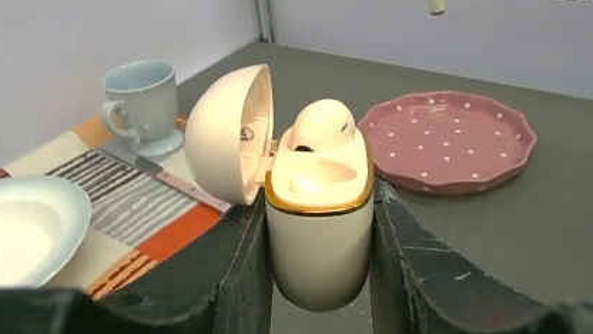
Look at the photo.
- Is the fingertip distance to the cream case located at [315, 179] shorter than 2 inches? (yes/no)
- yes
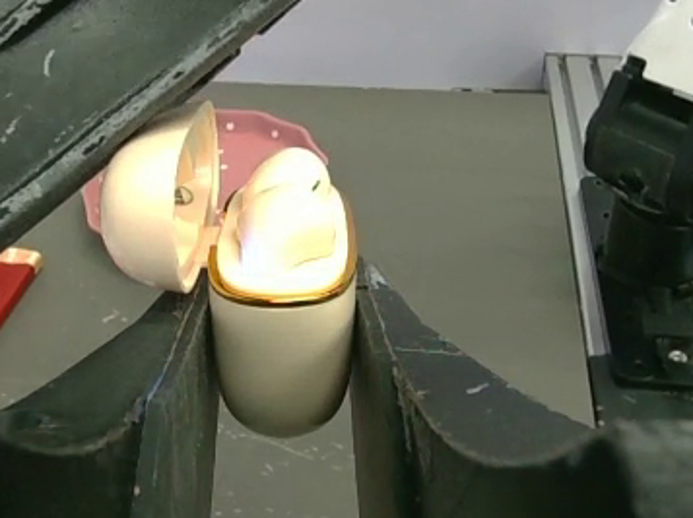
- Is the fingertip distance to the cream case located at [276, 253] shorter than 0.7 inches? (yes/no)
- no
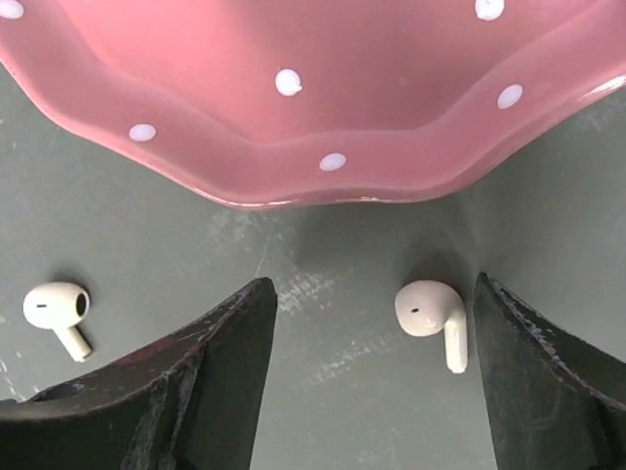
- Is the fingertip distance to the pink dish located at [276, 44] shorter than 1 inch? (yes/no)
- no
